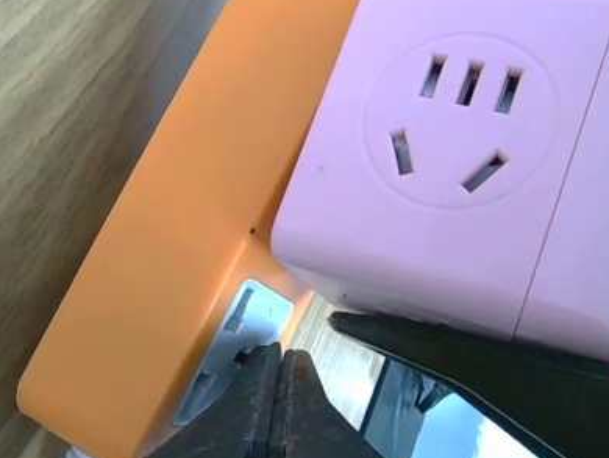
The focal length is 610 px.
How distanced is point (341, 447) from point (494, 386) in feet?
0.108

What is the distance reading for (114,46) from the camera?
142mm

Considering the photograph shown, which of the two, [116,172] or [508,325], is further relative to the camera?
[116,172]

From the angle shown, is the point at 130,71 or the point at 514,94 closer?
the point at 514,94

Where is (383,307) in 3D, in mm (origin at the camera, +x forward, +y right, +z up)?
(116, 15, -15)

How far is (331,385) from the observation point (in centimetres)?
30.1

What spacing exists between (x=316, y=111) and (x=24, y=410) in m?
0.084

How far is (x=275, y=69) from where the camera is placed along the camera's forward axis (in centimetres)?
12.7

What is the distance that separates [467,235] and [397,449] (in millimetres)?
389

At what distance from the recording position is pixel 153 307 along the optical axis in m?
0.119

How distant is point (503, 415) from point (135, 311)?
0.071 m

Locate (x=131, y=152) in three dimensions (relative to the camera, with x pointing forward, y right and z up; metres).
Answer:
(0.151, -0.042, 0.018)

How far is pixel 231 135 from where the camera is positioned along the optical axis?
0.412 ft

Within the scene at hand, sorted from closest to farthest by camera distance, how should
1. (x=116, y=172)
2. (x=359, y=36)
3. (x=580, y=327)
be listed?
(x=580, y=327) < (x=359, y=36) < (x=116, y=172)

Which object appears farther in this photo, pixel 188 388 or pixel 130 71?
pixel 130 71

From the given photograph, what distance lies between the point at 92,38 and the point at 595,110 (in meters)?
0.101

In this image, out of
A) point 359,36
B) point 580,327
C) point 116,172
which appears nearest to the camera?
point 580,327

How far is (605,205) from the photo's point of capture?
9.1 cm

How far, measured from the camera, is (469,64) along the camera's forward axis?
10.4cm

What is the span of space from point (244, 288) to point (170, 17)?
77 millimetres

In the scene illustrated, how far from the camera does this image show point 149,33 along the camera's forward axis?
15.2 centimetres

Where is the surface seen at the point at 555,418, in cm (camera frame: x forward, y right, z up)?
(9.1, 3.8, -2.9)

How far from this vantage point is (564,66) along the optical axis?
0.325 ft
